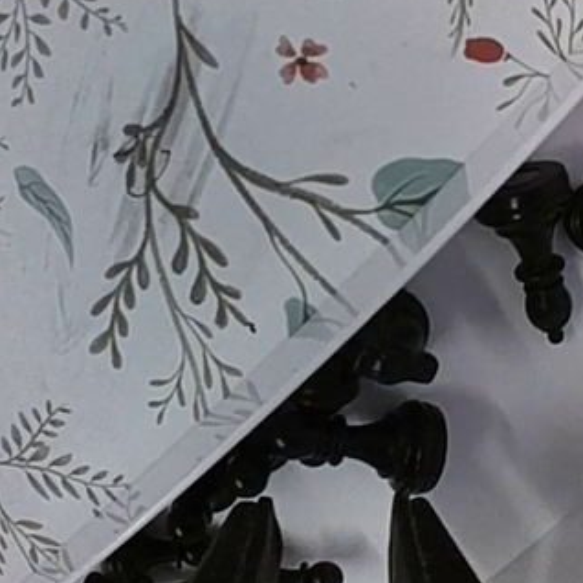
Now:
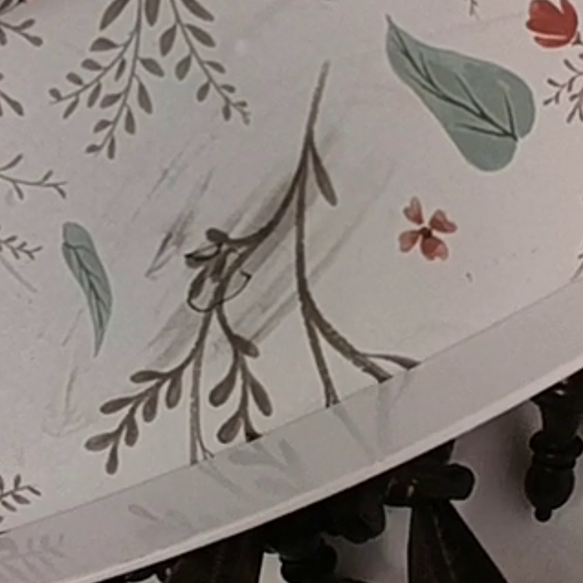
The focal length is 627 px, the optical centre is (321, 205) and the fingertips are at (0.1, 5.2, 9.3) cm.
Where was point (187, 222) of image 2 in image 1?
[106, 128]
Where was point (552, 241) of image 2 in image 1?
[419, 30]
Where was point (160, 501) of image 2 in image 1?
[168, 376]
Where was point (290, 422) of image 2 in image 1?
[246, 267]
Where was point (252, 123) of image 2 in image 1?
[130, 29]
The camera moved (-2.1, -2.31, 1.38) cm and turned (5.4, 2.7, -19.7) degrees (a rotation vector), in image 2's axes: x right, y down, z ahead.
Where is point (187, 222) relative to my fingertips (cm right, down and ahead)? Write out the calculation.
In image 1: (106, 128)
Lens distortion: small
Corrected for the turn = (106, 128) rotated by (-5.4, -2.7, 19.7) degrees = (105, 113)
Disparity in y = 113 - 222 = -109 px
Pixels from centre = 113 - 205 = -92 px
Depth = (focal length · move down - pixels from centre · move ahead) / disparity = (627 · (-2.31) - (-92) · 1.38) / (-109) = (-1448.37 - (-126.96)) / (-109) = -1321.41 / (-109) = 12.1 cm
Right of the camera = (x - centre x) · depth / focal length = (187 - 321) · 12.1 / 627 = -2.6 cm
Down from the camera = (y - centre y) · depth / focal length = (222 - 205) · 12.1 / 627 = 0.3 cm
From the fingertips = (right, down, depth) - fingertips = (-2.6, 0.3, 12.1) - (0.1, 5.2, 9.3) = (-2.7, -4.9, 2.8) cm
If I closed now, would that point be between the fingertips? no
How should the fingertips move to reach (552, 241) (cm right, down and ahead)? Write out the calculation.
In image 1: (419, 30)
Lens distortion: small
Corrected for the turn = (419, 30) rotated by (-5.4, -2.7, 19.7) degrees = (430, 129)
Disparity in x = 430 - 552 = -122 px
Pixels from centre = 430 - 321 = 109 px
Depth = (focal length · move right - pixels from centre · move ahead) / disparity = (627 · (-2.1) - 109 · 1.38) / (-122) = (-1316.7 - 150.42) / (-122) = -1467.12 / (-122) = 12.0 cm
Right of the camera ≈ 4.6 cm
Down from the camera ≈ 0.7 cm
From the fingertips = (right, down, depth) - fingertips = (4.6, 0.7, 12.0) - (0.1, 5.2, 9.3) = (4.5, -4.5, 2.7) cm
If I closed now, would that point be between the fingertips? no
